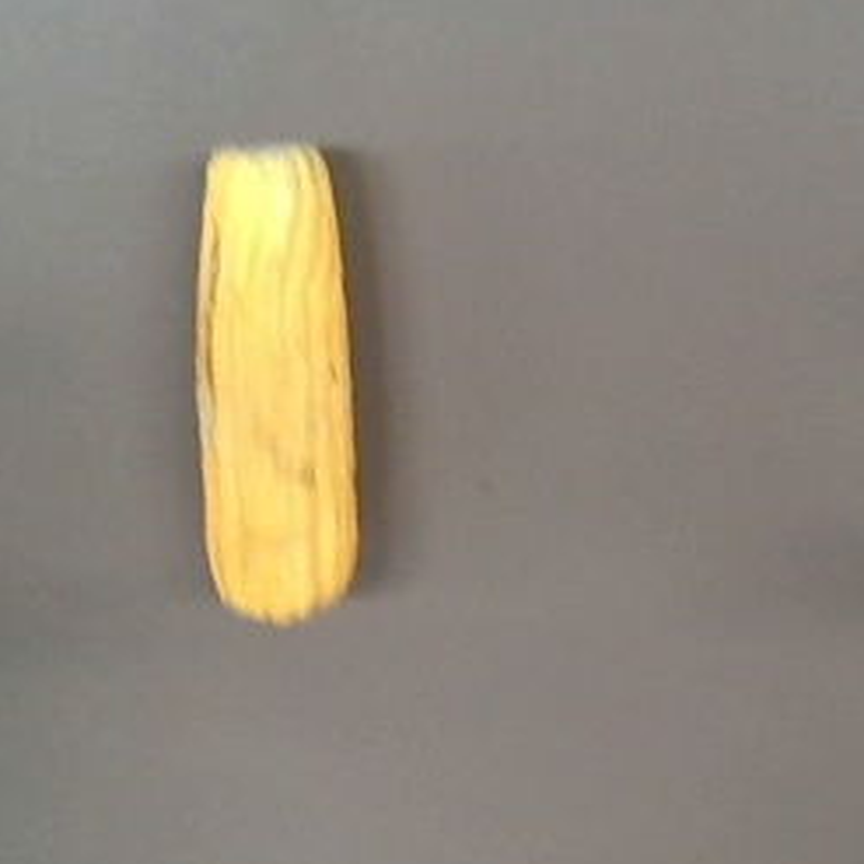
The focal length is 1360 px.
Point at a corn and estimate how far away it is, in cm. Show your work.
Pixel: (278, 386)
Edges: (278, 145), (278, 624)
Size in the image = 624 − 145 = 479 px
Real size ≈ 15.8 cm
Depth = focal length × real size / size in the image = 1360 × 15.8 / 479 = 44.9 cm
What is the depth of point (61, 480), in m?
0.496
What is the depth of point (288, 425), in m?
0.440
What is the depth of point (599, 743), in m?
0.518
